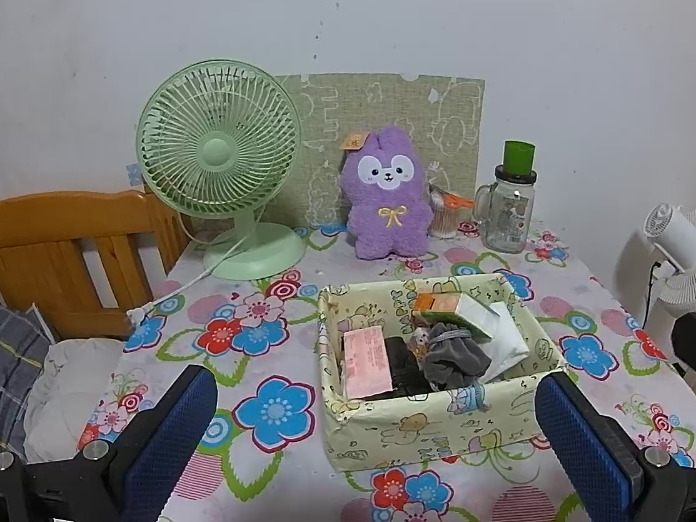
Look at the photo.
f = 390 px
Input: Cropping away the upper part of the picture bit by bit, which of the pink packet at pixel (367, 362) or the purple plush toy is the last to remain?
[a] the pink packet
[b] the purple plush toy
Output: [a] the pink packet
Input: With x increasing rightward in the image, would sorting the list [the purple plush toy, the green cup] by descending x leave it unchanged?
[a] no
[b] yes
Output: [a] no
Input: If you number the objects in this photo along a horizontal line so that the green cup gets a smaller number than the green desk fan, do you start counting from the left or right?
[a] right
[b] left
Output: [a] right
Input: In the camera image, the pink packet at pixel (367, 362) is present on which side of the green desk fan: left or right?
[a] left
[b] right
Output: [b] right
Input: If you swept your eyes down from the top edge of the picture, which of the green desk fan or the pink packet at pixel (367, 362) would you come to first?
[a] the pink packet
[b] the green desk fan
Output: [b] the green desk fan
